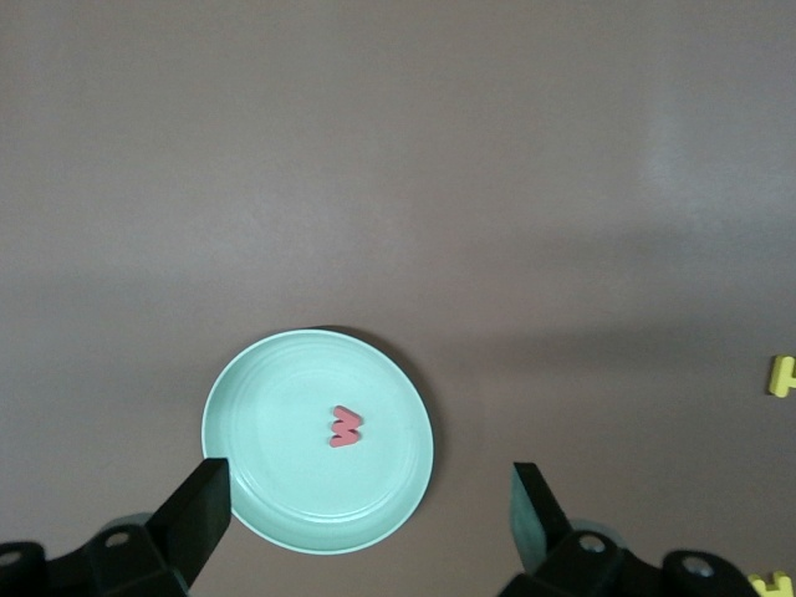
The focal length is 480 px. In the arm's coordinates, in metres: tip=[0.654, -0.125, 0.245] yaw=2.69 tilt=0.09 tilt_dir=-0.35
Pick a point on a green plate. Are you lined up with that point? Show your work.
Green plate: at (268, 490)
Where the gripper would land: (416, 348)
Offset right in the picture ≈ -0.135 m
Offset up in the picture ≈ -0.130 m
Picture right, in the arm's axes = (cos(yaw), sin(yaw)) = (cos(2.69), sin(2.69)) = (-0.900, 0.436)
Picture up, in the arm's axes = (-sin(yaw), cos(yaw)) = (-0.436, -0.900)
Move = offset right × picture right + offset up × picture up = -0.135 × (-0.900, 0.436) + (-0.130) × (-0.436, -0.900) = (0.178, 0.058) m
Goal = tip + move = (0.654, -0.125) + (0.178, 0.058) = (0.832, -0.067) m
Distance to move = √(0.178² + 0.058²) = 0.187 m
Lined up (within 0.02 m)? 0.187 ≥ 0.02, so no
